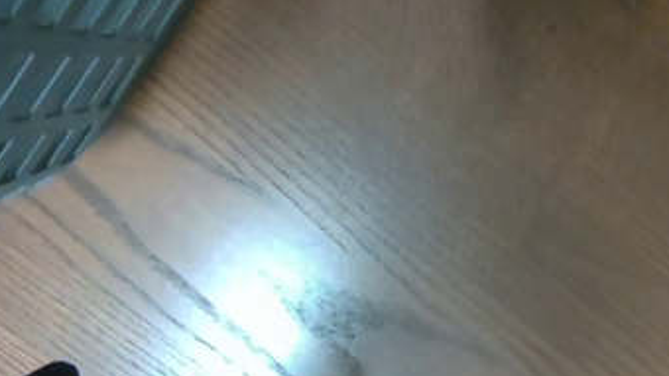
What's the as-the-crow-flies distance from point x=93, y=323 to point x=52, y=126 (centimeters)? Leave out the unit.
14.8
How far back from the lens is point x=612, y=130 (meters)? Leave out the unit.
0.306
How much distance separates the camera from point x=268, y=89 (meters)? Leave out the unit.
0.329
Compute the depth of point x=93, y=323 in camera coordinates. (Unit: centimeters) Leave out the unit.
36.0
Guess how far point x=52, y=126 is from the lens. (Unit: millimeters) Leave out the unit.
250
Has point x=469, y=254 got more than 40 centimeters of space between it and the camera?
No.
